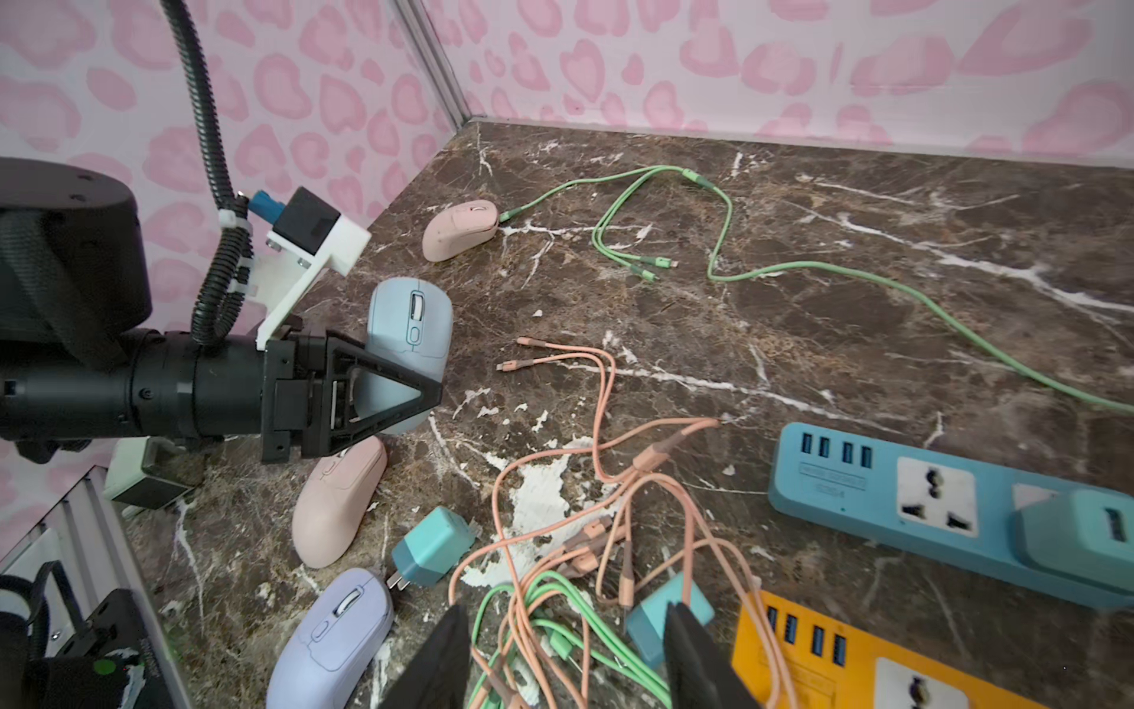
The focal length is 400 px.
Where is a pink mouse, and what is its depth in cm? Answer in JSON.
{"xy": [341, 503], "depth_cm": 33.7}
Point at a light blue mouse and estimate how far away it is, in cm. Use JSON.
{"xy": [409, 320], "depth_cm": 25.8}
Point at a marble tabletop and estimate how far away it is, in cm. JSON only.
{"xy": [798, 293], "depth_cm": 34.1}
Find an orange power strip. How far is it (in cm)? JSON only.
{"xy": [828, 669], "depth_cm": 19.9}
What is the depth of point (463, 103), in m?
0.728
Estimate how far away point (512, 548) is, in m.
0.307
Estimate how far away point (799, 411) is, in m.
0.294
